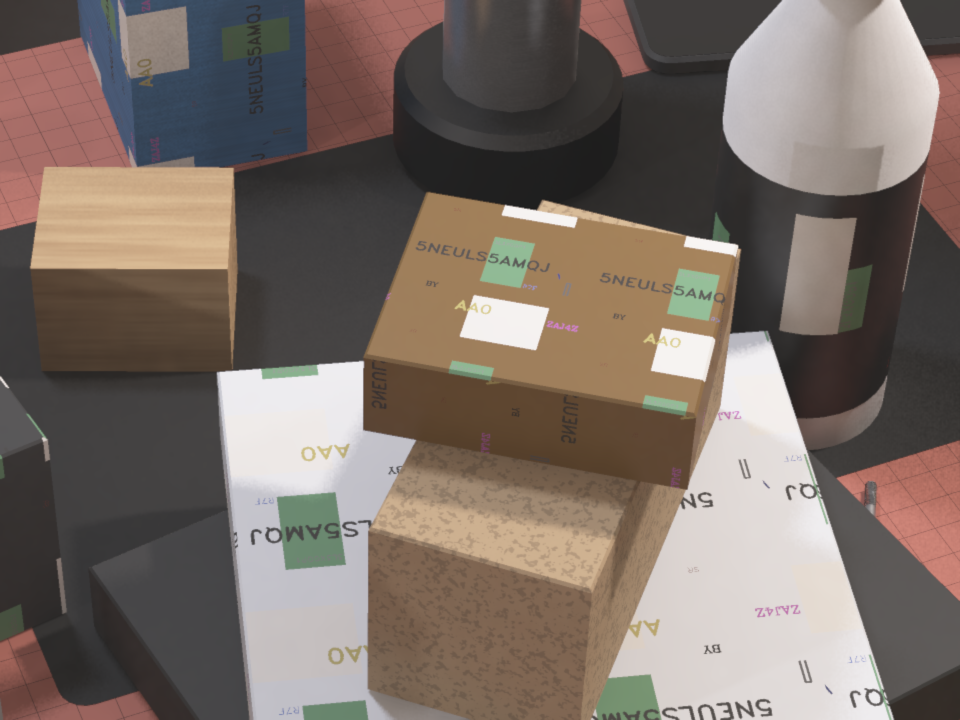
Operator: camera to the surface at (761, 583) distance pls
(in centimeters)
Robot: 77.9 cm
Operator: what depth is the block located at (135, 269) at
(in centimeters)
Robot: 88.6 cm
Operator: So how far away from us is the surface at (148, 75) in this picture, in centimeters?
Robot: 95.9 cm
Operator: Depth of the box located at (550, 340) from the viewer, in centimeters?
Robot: 71.3 cm
